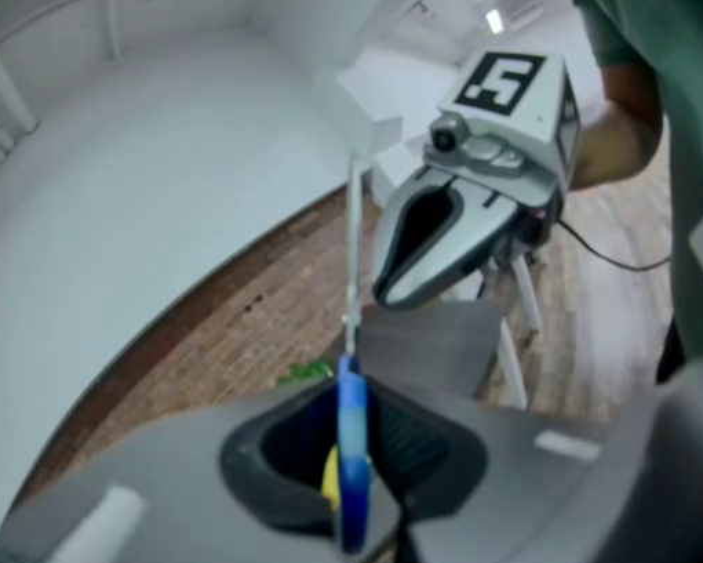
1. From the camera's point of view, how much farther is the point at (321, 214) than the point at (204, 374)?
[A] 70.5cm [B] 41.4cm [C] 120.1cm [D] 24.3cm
B
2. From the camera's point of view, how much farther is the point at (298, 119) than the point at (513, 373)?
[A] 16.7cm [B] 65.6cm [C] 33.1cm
C
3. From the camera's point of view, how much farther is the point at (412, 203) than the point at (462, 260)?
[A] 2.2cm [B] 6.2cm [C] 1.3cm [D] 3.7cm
D
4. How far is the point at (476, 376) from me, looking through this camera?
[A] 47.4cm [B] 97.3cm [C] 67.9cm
A
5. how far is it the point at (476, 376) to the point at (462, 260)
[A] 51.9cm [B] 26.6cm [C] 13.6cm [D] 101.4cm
A
